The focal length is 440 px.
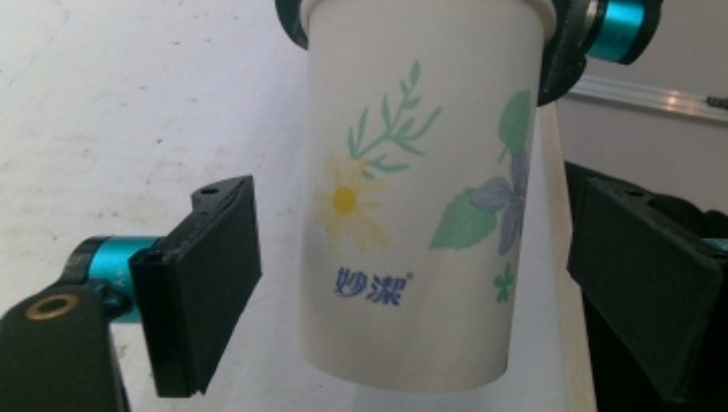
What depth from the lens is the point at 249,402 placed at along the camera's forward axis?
16.0 cm

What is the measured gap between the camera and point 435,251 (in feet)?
0.244

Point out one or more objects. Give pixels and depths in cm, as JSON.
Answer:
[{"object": "paper cup", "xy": [413, 188], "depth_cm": 7.3}]

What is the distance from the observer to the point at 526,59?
92mm

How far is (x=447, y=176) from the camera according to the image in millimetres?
73

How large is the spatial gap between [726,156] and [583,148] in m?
0.329

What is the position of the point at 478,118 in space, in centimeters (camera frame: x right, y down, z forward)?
(2.1, -1.6, 7.9)

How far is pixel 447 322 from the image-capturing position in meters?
0.077

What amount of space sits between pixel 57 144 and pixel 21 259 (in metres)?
0.066

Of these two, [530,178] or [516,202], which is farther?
[530,178]

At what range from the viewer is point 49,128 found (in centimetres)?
23.5

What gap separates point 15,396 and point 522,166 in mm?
88

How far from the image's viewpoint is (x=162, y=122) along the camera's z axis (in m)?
0.238

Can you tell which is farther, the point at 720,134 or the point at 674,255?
the point at 720,134

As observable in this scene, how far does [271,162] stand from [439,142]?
0.530 ft

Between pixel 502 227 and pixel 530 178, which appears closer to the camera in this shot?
pixel 502 227

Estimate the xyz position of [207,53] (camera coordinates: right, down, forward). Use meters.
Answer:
(-0.096, -0.094, 0.270)

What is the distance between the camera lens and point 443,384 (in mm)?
78
